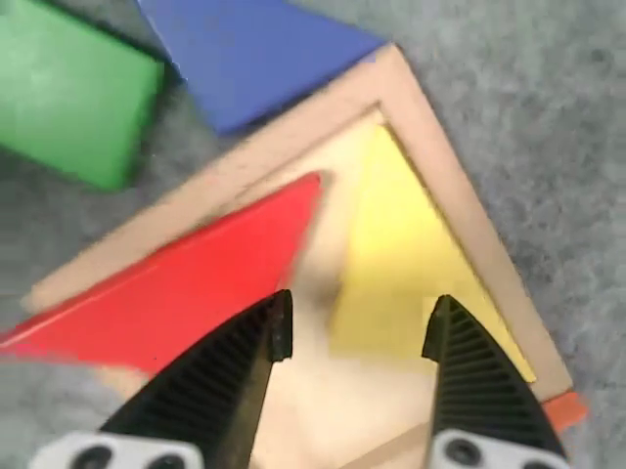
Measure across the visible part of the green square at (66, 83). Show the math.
Physical size ≈ 3.8 cm
Endpoints: (35, 159), (90, 26)
Apparent size = sqrt((90 - 35)^2 + (159 - 26)^2) = 144 px
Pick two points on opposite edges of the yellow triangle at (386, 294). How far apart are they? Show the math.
Physical size ≈ 4.8 cm
Endpoints: (330, 328), (461, 250)
Apparent size = sqrt((461 - 330)^2 + (328 - 250)^2) = 152 px
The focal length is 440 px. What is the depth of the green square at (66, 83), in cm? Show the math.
Depth = focal length * physical size / apparent size = 440 * 3.8 / 144 = 11.6 cm
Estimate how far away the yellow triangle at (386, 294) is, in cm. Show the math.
Depth = focal length * physical size / apparent size = 440 * 4.8 / 152 = 13.9 cm
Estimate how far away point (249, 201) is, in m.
0.13
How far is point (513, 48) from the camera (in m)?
0.13
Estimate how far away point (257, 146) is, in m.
0.12
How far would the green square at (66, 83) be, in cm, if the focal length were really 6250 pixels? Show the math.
Depth = focal length * physical size / apparent size = 6250 * 3.8 / 144 = 164.9 cm
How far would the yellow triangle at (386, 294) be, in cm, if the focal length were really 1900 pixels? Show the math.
Depth = focal length * physical size / apparent size = 1900 * 4.8 / 152 = 60.0 cm
